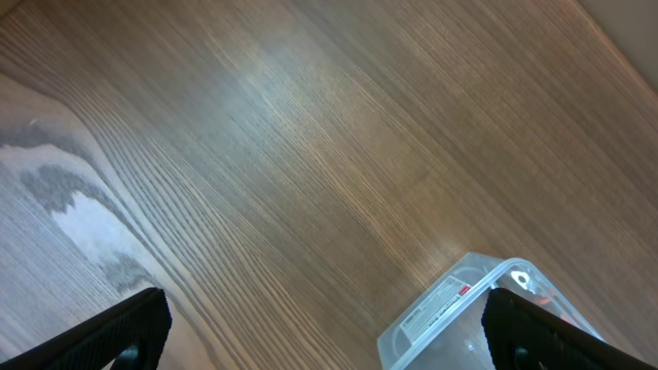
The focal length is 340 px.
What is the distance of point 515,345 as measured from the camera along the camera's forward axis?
81mm

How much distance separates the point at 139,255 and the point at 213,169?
5.25 inches

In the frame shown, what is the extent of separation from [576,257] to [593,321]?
81 millimetres

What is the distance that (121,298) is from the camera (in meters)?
0.39

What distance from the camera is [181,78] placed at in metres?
0.40

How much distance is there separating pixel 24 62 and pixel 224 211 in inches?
11.58

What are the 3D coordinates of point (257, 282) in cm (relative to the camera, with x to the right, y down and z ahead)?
(-8.6, 11.4, 39.4)

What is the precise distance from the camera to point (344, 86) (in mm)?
404

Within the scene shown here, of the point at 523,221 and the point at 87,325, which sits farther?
the point at 523,221

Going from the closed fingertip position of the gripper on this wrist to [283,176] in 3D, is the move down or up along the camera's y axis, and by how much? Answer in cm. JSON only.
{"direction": "up", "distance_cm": 4.5}

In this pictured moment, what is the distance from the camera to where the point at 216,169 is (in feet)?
1.30

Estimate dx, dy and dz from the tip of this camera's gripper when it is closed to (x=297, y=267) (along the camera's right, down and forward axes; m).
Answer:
(-0.038, 0.063, 0.301)

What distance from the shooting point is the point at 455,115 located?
1.339ft

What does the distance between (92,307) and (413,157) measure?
42.0cm

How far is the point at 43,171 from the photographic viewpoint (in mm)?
388

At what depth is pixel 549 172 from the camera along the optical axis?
410mm

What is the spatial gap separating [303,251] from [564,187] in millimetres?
332

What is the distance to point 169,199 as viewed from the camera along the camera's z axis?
1.288ft

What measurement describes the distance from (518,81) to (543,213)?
16.6 centimetres

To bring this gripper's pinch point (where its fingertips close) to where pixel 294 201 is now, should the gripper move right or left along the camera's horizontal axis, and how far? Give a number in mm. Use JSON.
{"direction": "left", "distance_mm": 41}

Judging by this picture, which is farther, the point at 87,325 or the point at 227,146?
the point at 227,146

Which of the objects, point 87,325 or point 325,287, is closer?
point 87,325

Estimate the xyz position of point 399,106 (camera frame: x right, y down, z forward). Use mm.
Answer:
(84, -97, 406)

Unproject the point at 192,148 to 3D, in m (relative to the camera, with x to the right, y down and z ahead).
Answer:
(-0.163, -0.045, 0.395)

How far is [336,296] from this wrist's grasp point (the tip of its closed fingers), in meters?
0.32
